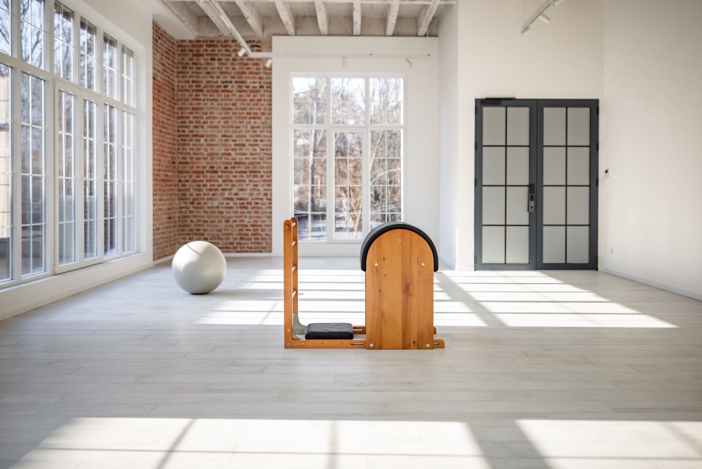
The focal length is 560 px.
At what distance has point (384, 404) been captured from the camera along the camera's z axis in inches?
114

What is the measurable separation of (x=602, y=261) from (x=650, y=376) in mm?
5358

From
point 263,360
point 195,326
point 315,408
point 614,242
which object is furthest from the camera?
point 614,242

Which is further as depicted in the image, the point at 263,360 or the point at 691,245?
the point at 691,245

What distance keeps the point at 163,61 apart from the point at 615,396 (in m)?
8.72

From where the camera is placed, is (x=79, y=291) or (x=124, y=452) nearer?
(x=124, y=452)

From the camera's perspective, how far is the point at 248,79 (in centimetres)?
1013

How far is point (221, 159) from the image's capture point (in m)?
10.3

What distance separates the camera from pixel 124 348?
4004 millimetres

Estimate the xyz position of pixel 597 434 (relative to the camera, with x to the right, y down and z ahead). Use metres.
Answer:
(1.12, 0.91, 2.54)

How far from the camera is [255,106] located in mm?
10164

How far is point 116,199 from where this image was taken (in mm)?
7809

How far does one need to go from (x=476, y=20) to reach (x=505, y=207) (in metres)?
2.78

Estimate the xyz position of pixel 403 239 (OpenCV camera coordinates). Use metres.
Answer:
(0.37, 0.04, 3.93)

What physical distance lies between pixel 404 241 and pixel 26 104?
417 cm

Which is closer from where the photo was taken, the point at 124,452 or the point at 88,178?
the point at 124,452

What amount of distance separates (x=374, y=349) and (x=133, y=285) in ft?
13.3

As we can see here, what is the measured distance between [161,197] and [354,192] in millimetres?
3381

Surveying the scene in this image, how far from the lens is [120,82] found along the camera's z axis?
788cm

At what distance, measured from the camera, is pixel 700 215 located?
233 inches

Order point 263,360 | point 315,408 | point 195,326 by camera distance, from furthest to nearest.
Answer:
point 195,326 > point 263,360 > point 315,408

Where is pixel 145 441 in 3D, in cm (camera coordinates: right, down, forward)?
(-90, 91, 247)

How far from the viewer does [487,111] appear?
832 cm
